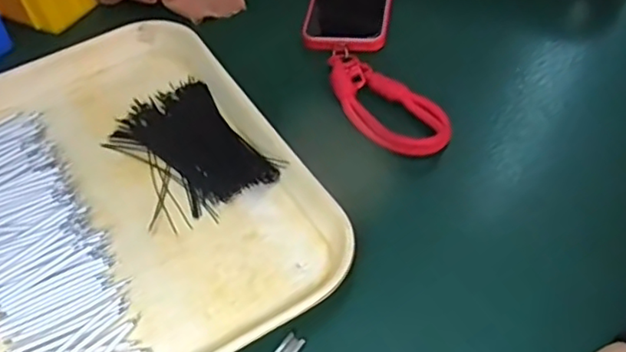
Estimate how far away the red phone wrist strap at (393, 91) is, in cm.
43.9
